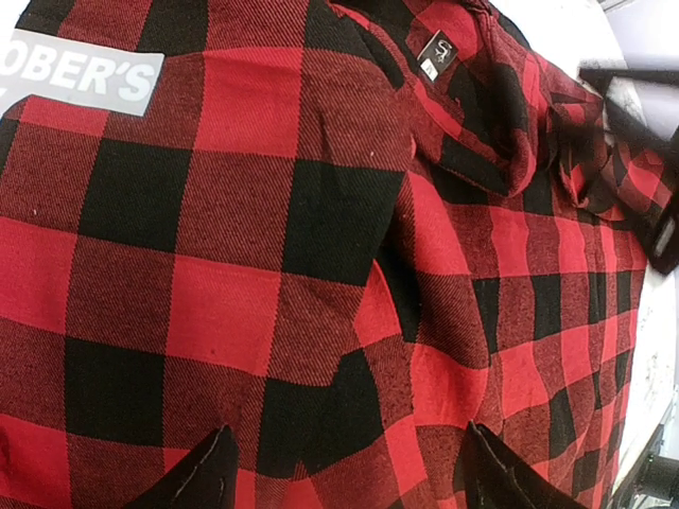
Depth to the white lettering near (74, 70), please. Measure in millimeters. 100 millimeters.
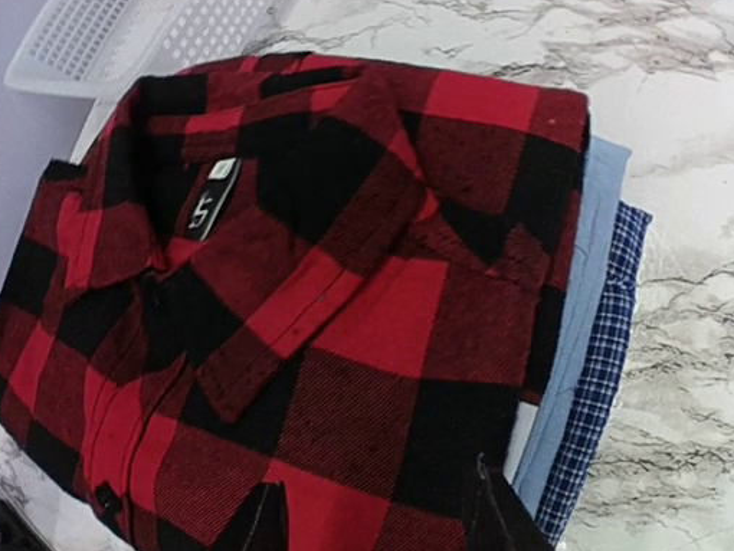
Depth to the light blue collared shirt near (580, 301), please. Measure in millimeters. 181 millimeters.
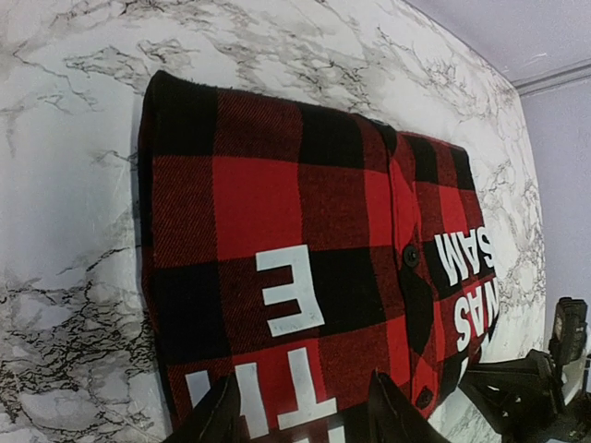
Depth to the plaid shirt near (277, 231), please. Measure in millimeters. 126 millimeters.
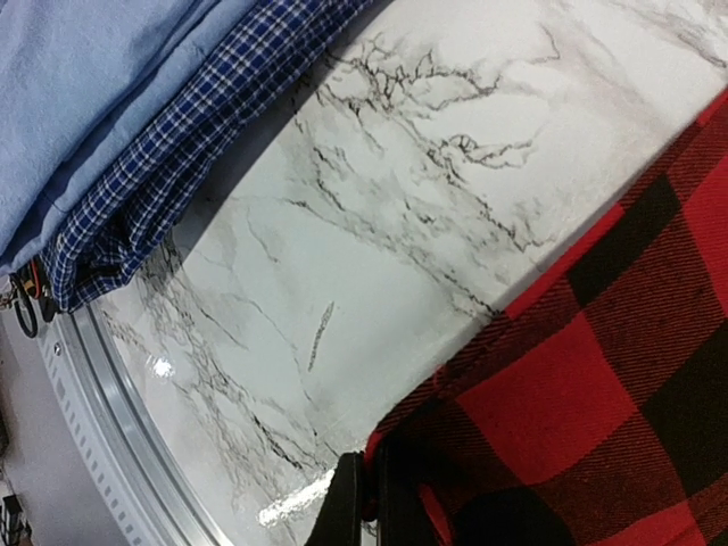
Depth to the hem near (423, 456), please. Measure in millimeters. 115 millimeters.
